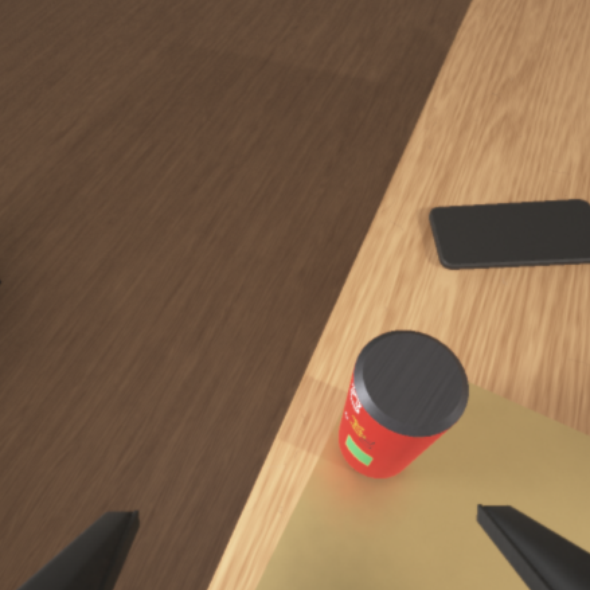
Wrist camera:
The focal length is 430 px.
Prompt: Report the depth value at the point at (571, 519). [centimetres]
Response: Roughly 29.4cm

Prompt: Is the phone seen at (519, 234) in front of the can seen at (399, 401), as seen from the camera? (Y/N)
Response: N

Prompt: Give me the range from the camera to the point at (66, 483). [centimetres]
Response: Roughly 113.5cm

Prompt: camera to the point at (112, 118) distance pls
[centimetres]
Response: Roughly 193.2cm

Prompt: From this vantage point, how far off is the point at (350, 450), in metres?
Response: Roughly 0.281m

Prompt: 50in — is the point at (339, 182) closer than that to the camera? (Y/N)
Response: N

